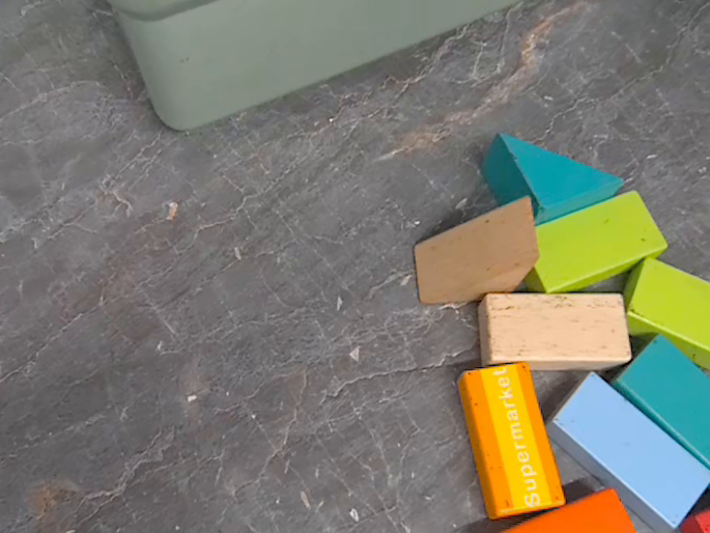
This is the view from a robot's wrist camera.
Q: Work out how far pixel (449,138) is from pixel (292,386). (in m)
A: 0.145
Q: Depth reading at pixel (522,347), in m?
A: 0.315
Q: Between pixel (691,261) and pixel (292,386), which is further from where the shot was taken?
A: pixel (691,261)
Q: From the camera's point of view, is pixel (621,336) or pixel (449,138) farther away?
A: pixel (449,138)
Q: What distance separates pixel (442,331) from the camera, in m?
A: 0.330
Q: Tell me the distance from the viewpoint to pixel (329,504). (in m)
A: 0.291
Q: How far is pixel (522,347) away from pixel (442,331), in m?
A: 0.036
